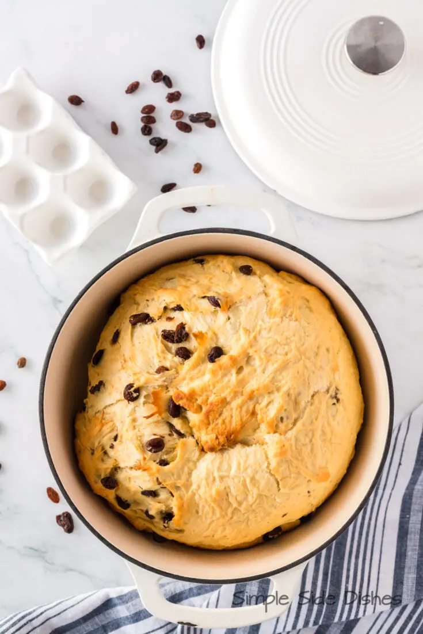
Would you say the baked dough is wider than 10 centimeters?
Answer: yes
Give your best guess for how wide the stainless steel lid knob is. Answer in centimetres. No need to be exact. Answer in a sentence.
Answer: The width of the stainless steel lid knob is 5 centimeters.
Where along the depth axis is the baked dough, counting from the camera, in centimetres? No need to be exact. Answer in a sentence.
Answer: Judging by eye, the baked dough is 69 centimeters from the camera.
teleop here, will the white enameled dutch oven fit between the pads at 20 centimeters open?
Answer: no
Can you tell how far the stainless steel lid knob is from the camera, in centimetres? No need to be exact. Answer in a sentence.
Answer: The stainless steel lid knob lies at roughly 81 centimeters from the camera.
